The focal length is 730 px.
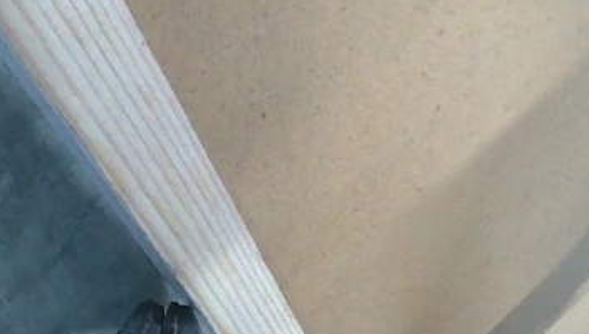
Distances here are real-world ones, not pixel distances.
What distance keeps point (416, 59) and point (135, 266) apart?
0.072 meters

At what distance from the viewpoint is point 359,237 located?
17.5 centimetres

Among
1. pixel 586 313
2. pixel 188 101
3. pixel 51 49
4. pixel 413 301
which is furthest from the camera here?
pixel 586 313

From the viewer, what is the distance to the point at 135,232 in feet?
0.420

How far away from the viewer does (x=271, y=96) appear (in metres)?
0.138

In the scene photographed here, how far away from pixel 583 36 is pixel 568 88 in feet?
0.046

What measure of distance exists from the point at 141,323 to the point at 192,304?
0.050 ft

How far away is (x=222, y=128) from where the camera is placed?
134 mm

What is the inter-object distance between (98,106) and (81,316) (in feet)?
0.160

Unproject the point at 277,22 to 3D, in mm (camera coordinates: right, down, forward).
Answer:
(-4, -25, 131)

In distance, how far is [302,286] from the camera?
0.170 metres

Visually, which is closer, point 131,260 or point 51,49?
point 51,49

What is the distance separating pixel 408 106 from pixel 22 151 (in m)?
0.085

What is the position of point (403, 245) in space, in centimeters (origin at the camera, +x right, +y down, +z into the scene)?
(2.7, 2.0, 18.8)

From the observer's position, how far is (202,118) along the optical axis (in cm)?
13.0

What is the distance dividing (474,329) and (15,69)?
17.6 cm

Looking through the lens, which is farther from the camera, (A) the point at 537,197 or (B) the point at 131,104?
(A) the point at 537,197

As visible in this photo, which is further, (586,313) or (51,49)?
(586,313)

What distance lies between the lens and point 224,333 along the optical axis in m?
0.149

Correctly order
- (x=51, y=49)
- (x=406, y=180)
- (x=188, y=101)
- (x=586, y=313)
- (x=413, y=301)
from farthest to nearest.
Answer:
(x=586, y=313) > (x=413, y=301) > (x=406, y=180) > (x=188, y=101) > (x=51, y=49)

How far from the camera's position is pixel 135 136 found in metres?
0.117

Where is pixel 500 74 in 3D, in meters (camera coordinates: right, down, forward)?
(0.047, -0.021, 0.179)

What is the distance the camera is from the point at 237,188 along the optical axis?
5.64 inches
